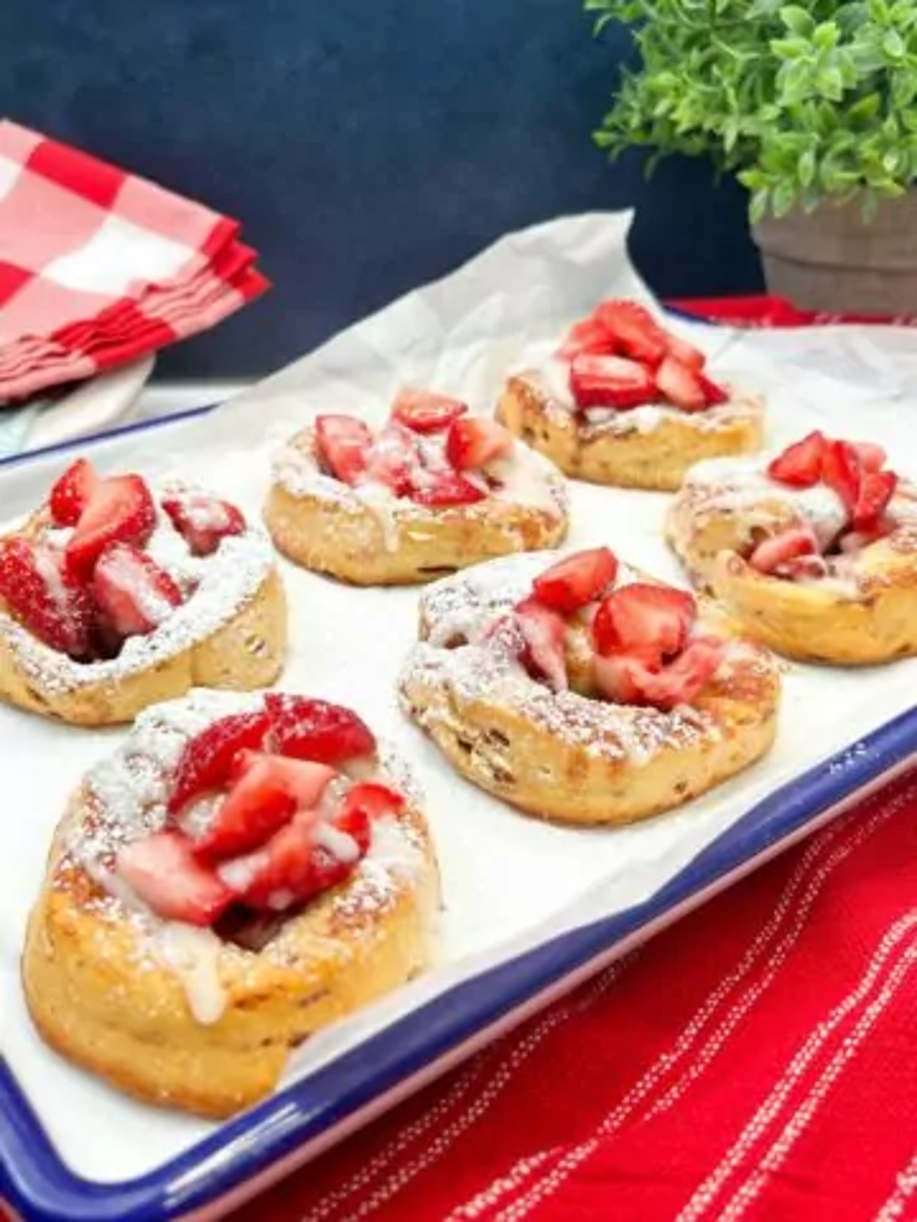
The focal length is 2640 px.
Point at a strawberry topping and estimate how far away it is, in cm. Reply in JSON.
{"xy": [261, 803], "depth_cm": 49.5}
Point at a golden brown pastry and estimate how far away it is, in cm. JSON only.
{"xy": [227, 897], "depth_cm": 49.1}
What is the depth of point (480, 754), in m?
0.576
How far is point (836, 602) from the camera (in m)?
0.621
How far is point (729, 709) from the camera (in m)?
0.576
